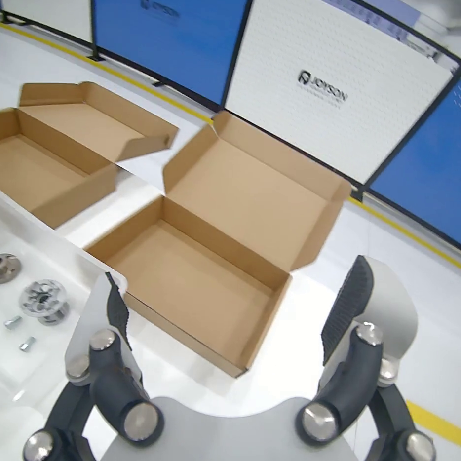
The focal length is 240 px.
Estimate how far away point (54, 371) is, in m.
0.309
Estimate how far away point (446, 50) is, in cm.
121.8
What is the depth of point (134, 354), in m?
0.355
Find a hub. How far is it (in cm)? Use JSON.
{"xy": [44, 294], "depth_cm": 32.6}
